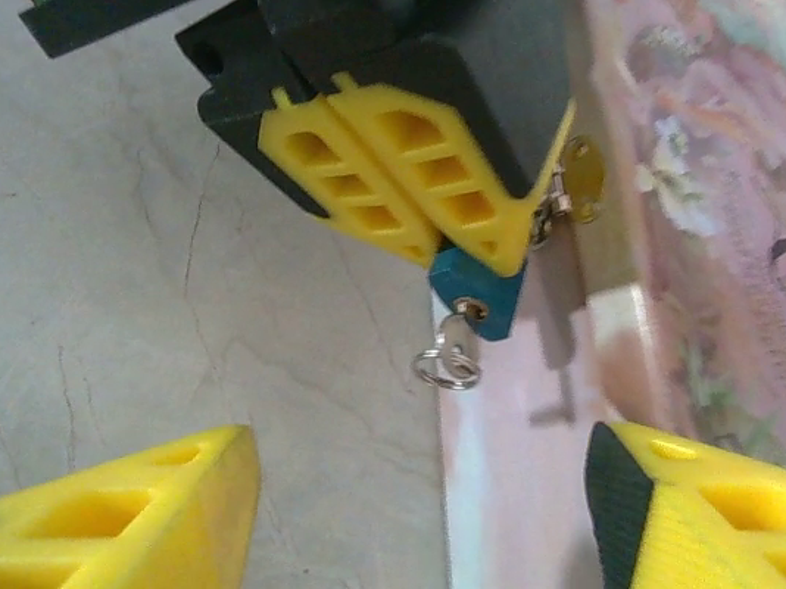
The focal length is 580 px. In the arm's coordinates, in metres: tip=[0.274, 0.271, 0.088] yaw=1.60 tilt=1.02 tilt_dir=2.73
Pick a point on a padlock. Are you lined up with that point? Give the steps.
Padlock: pixel (473, 299)
Spot straight below the gripper: (257, 472)
Error right in the picture ≈ 0.019 m
Error up in the picture ≈ 0.031 m
Picture right, in the arm's axes = (cos(yaw), sin(yaw)) = (cos(1.60), sin(1.60)) = (-0.029, 1.000)
Picture up, in the arm's axes = (-sin(yaw), cos(yaw)) = (-1.000, -0.029)
Move = error right * picture right + error up * picture up = 0.019 * (-0.029, 1.000) + 0.031 * (-1.000, -0.029) = (-0.032, 0.018) m
Target = tip + move = (0.274, 0.271) + (-0.032, 0.018) = (0.242, 0.289) m
Length of the move = sqrt((-0.032)^2 + 0.018^2) = 0.037 m
Lined up (within 0.02 m)? 0.037 >= 0.02, so no
